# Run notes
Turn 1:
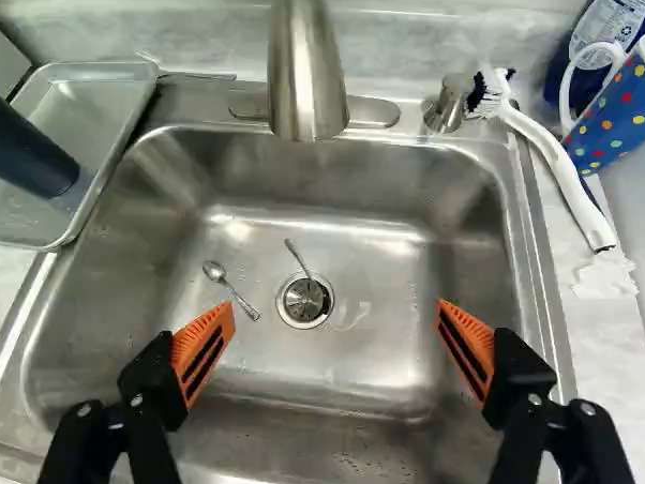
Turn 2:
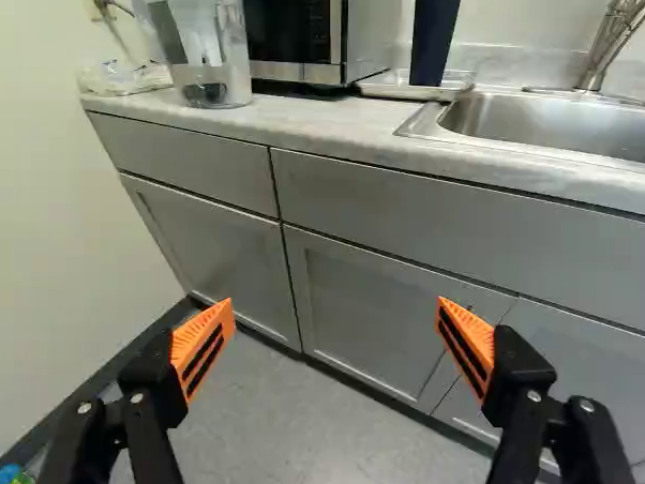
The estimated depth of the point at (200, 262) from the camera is 89.8 centimeters.
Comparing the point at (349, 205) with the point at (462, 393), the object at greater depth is the point at (462, 393).
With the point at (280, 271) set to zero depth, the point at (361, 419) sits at 12.4 centimeters.
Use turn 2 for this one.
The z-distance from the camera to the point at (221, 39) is 46.4 centimeters.
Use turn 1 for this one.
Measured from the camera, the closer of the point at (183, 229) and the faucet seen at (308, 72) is the faucet seen at (308, 72).
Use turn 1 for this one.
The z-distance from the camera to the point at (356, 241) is 53.6 centimeters.
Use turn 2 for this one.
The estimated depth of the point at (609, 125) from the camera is 52.3 centimeters.
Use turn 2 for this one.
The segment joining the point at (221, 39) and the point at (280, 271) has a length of 49.4 centimeters.
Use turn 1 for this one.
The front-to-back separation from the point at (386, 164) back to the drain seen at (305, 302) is 9.4 centimeters.
